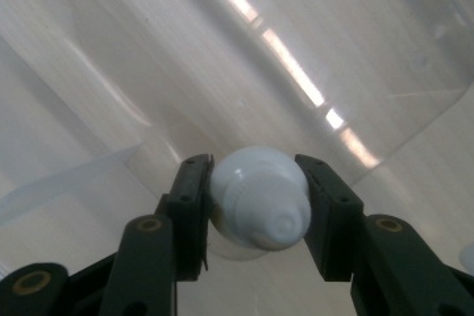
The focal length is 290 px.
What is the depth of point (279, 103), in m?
0.150
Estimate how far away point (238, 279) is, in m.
0.174
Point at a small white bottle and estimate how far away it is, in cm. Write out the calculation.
Position in the image: (258, 186)
Endpoints: (213, 198), (307, 198)
Size in pixels = 307 − 213 = 94 px
True size ≈ 2.6 cm
Distance from the camera = focal length × true size ÷ size in pixels = 290 × 2.6 ÷ 94 = 8.0 cm
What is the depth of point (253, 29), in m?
0.142
